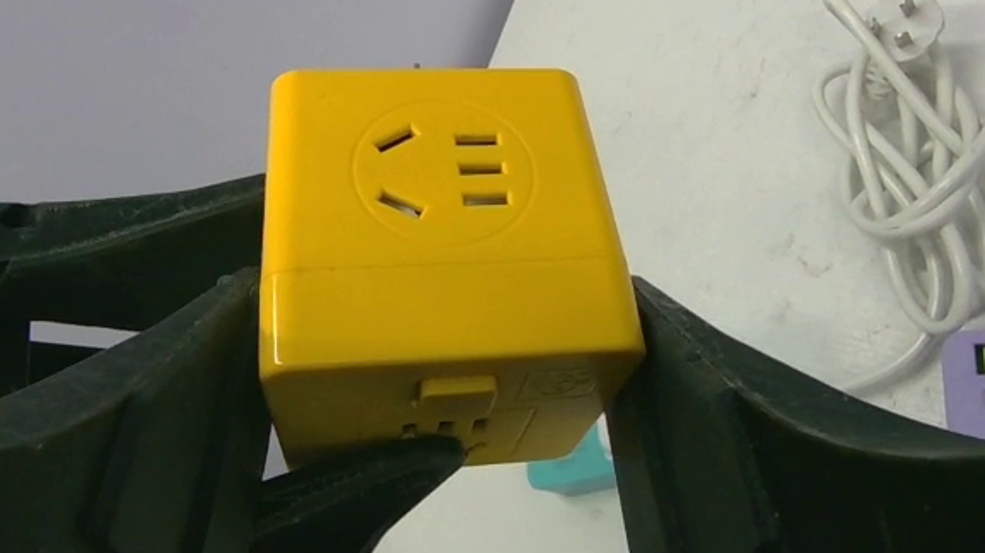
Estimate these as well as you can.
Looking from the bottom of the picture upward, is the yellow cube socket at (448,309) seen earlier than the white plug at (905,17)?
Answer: yes
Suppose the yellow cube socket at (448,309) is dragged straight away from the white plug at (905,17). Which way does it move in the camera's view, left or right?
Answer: left
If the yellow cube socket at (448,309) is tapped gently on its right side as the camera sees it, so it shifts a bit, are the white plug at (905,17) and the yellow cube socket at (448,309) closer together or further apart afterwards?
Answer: further apart
